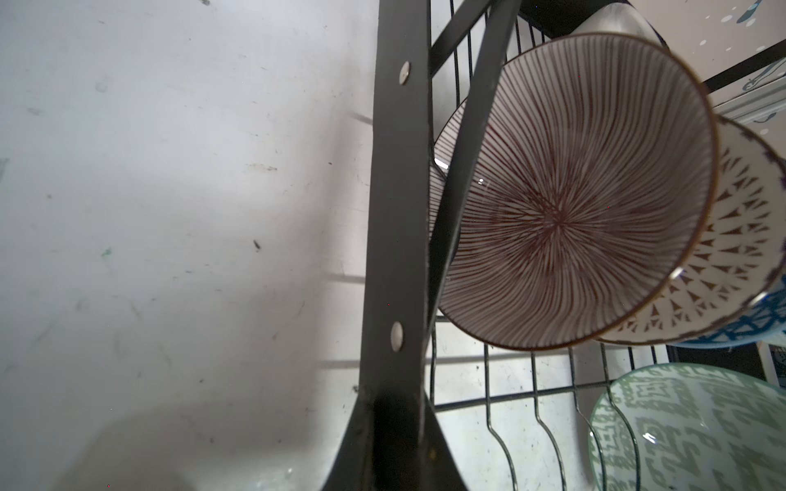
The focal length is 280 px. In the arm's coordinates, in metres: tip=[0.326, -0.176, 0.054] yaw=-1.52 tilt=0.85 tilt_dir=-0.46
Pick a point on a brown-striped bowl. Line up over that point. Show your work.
Brown-striped bowl: pixel (565, 204)
Where the gripper would land: (389, 399)
Error right in the picture ~ 0.081 m
Error up in the picture ~ 0.072 m
Picture right, in the arm's axes = (cos(yaw), sin(yaw)) = (cos(-1.52), sin(-1.52)) = (0.051, -0.999)
Picture up, in the arm's axes = (-sin(yaw), cos(yaw)) = (0.999, 0.051)
Move = error right * picture right + error up * picture up = 0.081 * (0.051, -0.999) + 0.072 * (0.999, 0.051) = (0.076, -0.077) m
Goal = tip + move = (0.326, -0.176) + (0.076, -0.077) = (0.402, -0.253) m
Length of the move = sqrt(0.076**2 + (-0.077)**2) = 0.108 m
Lined up before the move (within 0.02 m)? 0.108 >= 0.02, so no
